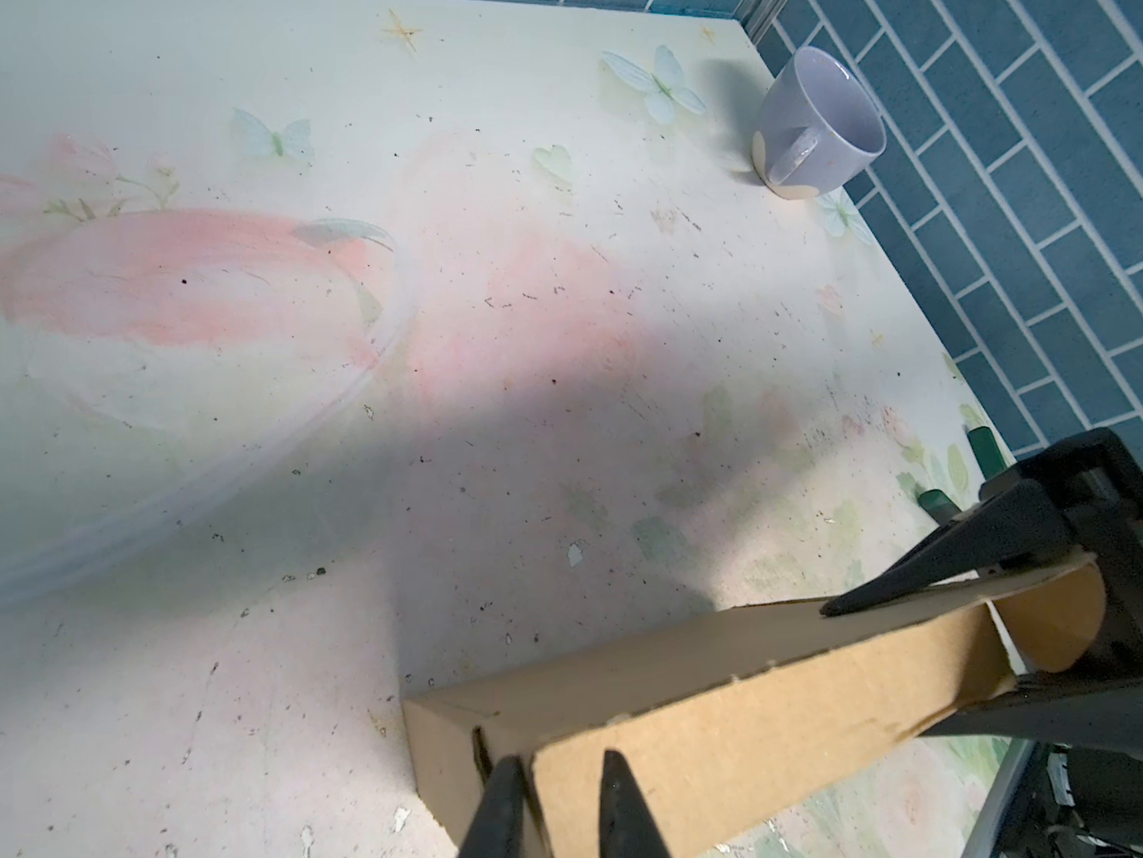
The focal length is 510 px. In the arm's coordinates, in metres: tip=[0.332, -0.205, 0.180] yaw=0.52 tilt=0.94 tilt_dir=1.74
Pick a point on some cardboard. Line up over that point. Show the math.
Cardboard: at (744, 704)
Going straight down, the gripper lands at: (542, 774)
Gap right in the picture ~ 0.059 m
Gap up in the picture ~ 0.011 m
Picture right, in the arm's axes = (cos(yaw), sin(yaw)) = (cos(0.52), sin(0.52)) = (0.868, 0.497)
Picture up, in the arm's axes = (-sin(yaw), cos(yaw)) = (-0.497, 0.868)
Move = gap right * picture right + gap up * picture up = 0.059 * (0.868, 0.497) + 0.011 * (-0.497, 0.868) = (0.046, 0.039) m
Goal = tip + move = (0.332, -0.205) + (0.046, 0.039) = (0.378, -0.166) m
Length of the move = sqrt(0.046**2 + 0.039**2) = 0.060 m
Lined up already (within 0.02 m)? 0.060 >= 0.02, so no
